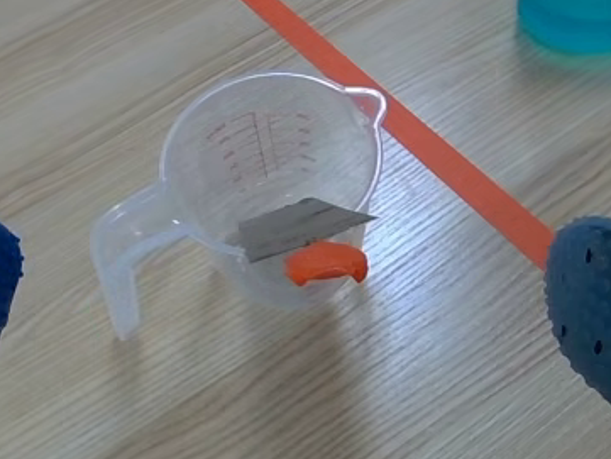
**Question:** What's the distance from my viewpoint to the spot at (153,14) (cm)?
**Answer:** 47.3 centimetres.

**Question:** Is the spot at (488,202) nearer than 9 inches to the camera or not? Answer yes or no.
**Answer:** No.

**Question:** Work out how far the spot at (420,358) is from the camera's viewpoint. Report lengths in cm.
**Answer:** Approximately 31.5 centimetres.

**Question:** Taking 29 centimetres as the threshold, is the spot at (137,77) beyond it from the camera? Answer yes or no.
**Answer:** Yes.

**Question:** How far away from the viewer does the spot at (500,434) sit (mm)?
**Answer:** The camera is 294 millimetres from the spot at (500,434).

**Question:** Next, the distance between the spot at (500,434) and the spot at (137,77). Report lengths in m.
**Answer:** Close to 0.308 metres.

